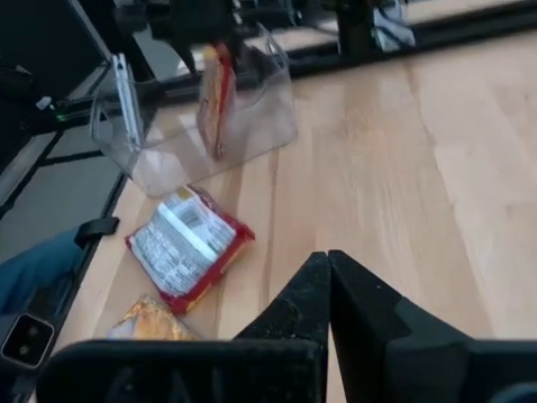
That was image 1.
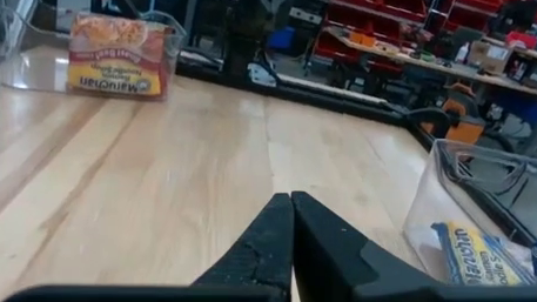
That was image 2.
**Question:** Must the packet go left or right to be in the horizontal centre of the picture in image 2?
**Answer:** right

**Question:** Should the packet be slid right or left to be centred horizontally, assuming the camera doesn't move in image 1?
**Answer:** right

